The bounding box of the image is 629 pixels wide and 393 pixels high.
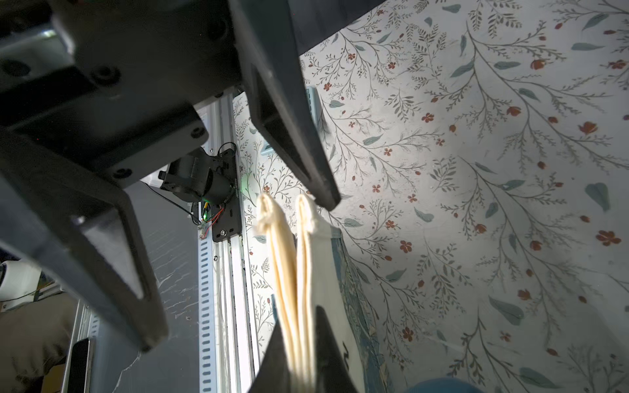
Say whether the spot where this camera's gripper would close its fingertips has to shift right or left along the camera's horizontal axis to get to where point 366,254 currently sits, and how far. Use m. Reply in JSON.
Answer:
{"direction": "right", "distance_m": 0.094}

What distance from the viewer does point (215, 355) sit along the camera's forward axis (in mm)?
393

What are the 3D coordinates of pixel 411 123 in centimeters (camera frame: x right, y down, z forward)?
(17.8, -10.7, 36.7)

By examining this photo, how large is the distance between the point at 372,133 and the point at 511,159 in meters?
0.193

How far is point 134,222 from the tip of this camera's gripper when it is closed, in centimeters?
8.5

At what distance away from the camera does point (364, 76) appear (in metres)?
0.435

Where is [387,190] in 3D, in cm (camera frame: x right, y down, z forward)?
(13.2, -0.4, 35.2)

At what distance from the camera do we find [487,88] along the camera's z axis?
0.332 metres

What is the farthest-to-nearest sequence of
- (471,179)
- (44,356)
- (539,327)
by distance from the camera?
(44,356) → (471,179) → (539,327)

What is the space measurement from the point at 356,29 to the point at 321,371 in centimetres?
57.3

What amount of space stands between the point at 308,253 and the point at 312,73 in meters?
0.498

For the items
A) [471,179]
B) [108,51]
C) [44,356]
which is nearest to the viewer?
[108,51]

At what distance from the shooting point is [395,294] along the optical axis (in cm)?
30.6

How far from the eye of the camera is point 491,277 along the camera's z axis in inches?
10.60

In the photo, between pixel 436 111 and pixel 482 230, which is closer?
pixel 482 230

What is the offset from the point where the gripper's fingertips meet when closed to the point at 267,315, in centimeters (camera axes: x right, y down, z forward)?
(-6.5, 14.5, 28.1)

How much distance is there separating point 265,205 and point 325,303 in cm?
4.1

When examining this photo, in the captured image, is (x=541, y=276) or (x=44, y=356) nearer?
(x=541, y=276)

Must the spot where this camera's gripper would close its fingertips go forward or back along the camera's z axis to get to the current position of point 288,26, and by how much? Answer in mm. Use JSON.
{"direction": "back", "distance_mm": 23}

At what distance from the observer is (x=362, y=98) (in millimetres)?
422

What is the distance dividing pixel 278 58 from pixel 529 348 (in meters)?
0.363

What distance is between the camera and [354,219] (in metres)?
0.362

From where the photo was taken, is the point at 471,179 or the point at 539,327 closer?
the point at 539,327

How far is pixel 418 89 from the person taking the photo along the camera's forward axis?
0.379 m

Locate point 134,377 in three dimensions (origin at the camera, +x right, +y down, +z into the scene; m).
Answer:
(-0.351, 0.356, 0.455)

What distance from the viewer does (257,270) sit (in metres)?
0.409

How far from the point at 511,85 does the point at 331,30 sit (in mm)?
389
